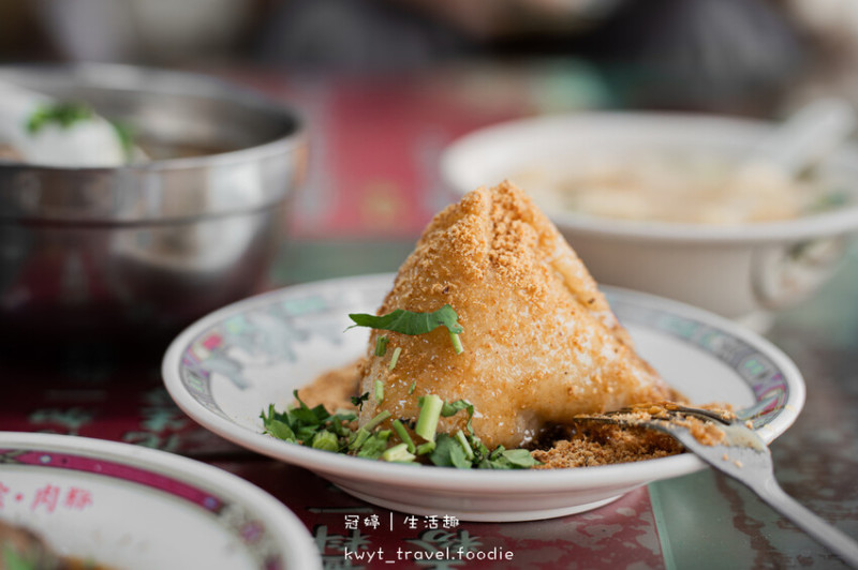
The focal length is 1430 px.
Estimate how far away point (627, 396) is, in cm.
37.8
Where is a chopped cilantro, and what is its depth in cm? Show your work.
Position in the image: (380, 438)
Opposite edges: (262, 417), (536, 462)
Apparent size = √((536 - 262)² + (462 - 417)²) = 278 px
Physical size ≈ 6.8 cm
Distance = focal length · physical size / apparent size = 1430 · 6.8 / 278 = 35.0 cm
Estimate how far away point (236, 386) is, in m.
0.39
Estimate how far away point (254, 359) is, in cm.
40.5
